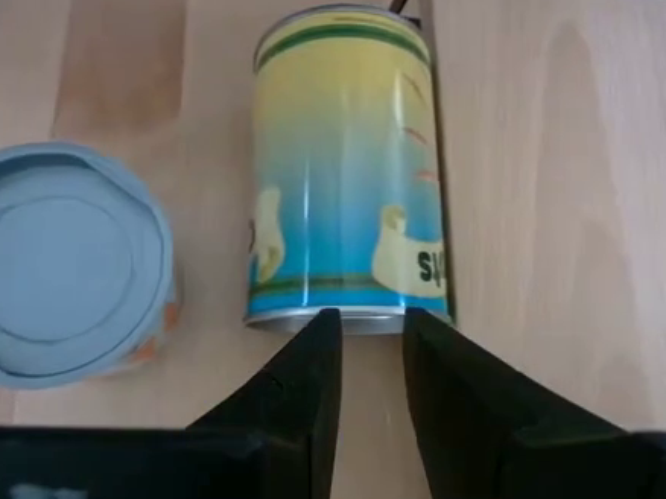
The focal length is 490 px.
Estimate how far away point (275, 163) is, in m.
0.153
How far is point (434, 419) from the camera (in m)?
0.083
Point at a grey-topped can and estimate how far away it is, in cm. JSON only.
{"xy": [37, 273], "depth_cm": 13.3}
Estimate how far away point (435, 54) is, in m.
0.188
